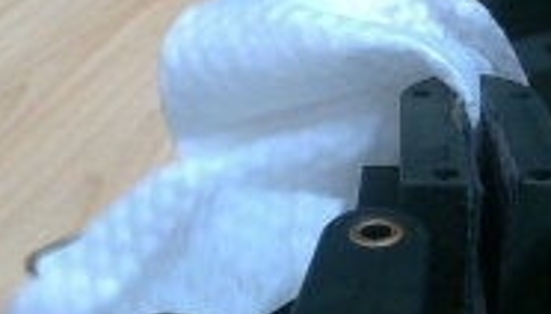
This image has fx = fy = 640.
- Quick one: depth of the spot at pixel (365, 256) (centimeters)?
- Roughly 6.7 cm from the viewpoint.
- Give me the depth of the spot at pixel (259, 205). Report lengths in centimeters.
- Approximately 11.8 cm.
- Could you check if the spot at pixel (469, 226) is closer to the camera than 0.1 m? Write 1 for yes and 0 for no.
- 1
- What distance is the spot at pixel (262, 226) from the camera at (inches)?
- Close to 4.6 in.
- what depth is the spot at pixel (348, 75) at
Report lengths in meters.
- I'd say 0.109 m.
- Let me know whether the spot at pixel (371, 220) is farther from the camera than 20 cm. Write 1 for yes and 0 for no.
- 0
